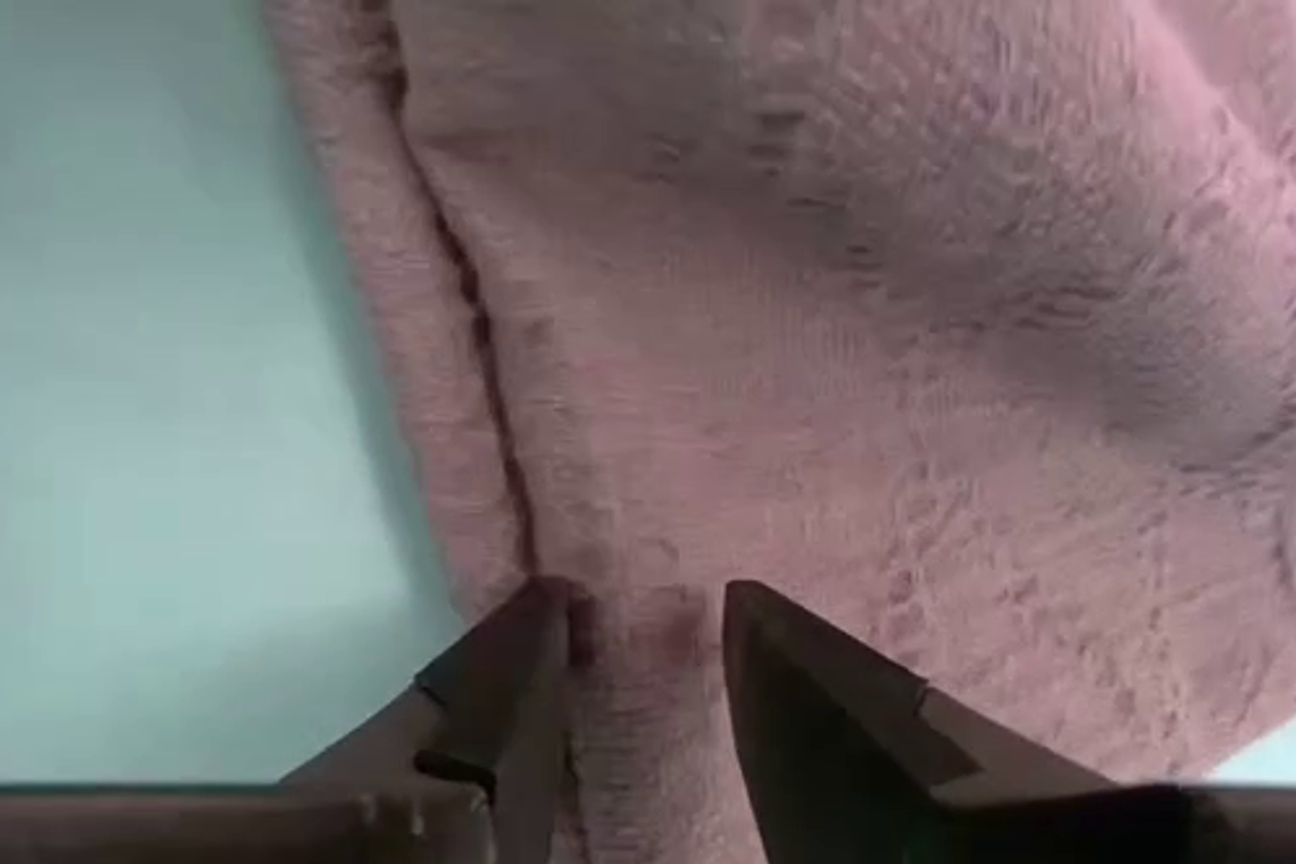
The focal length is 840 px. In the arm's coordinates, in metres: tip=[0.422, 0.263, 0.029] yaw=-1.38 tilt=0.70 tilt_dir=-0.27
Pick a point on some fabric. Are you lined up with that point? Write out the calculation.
Fabric: at (893, 339)
Where the gripper would land if it went straight down: (631, 613)
Gap right in the picture ≈ 0.042 m
Gap up in the picture ≈ 0.044 m
Picture right, in the arm's axes = (cos(yaw), sin(yaw)) = (cos(-1.38), sin(-1.38)) = (0.190, -0.982)
Picture up, in the arm's axes = (-sin(yaw), cos(yaw)) = (0.982, 0.190)
Move = gap right × picture right + gap up × picture up = 0.042 × (0.190, -0.982) + 0.044 × (0.982, 0.190) = (0.051, -0.033) m
Target = tip + move = (0.422, 0.263) + (0.051, -0.033) = (0.473, 0.230) m
Length of the move = √(0.051² + (-0.033)²) = 0.061 m
Lined up (within 0.02 m)? 0.061 ≥ 0.02, so no
